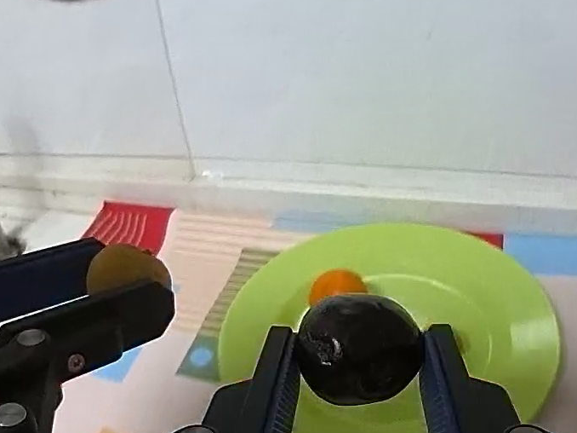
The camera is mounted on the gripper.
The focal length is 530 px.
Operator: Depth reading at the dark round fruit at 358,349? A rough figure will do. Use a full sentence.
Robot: The range from the camera to the dark round fruit at 358,349 is 11 centimetres.
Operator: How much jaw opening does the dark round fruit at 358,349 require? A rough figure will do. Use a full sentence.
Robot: The real width of the dark round fruit at 358,349 is roughly 3 centimetres.
